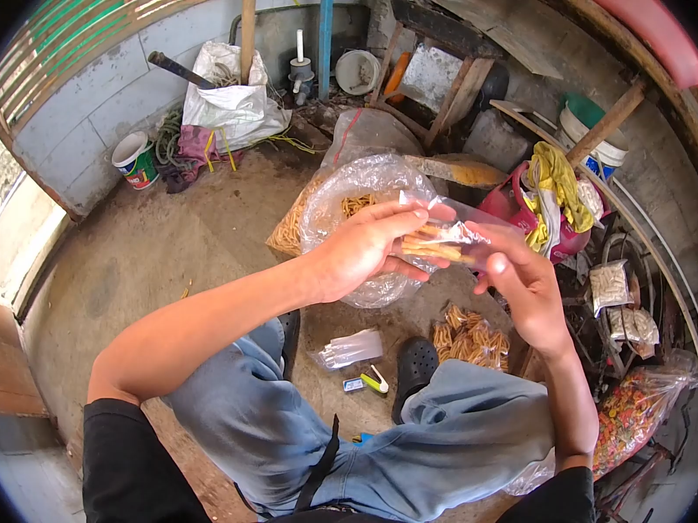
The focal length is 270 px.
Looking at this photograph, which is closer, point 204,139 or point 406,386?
point 406,386

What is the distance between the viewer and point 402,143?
0.845m

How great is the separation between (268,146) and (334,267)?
3.134 feet

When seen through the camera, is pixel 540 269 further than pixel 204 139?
No

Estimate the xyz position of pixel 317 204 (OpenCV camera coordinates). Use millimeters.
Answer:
(-71, -127, 588)

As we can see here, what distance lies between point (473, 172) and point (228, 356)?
774 mm

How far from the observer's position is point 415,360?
0.685 meters

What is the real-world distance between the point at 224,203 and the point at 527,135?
1200 millimetres

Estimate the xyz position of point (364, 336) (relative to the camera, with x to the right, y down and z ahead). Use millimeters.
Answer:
(44, 210, 728)

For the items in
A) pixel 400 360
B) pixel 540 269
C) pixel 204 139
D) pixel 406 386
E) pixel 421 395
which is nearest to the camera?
pixel 540 269

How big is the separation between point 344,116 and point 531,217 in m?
0.679

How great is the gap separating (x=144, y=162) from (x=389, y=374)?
1.184 meters

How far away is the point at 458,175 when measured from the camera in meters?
0.701

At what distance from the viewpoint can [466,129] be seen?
4.031 ft

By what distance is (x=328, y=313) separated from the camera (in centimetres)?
77.1

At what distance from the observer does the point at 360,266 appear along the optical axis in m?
0.212

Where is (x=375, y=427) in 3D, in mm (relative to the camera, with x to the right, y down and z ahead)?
(75, 476, 662)

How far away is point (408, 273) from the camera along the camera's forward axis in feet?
0.913

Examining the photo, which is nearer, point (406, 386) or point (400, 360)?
point (406, 386)

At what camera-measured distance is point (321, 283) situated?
0.725ft

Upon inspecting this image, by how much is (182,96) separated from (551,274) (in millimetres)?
1296

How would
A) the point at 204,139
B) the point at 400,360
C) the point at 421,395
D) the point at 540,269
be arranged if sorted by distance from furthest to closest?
1. the point at 204,139
2. the point at 400,360
3. the point at 421,395
4. the point at 540,269

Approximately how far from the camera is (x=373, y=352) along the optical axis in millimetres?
721
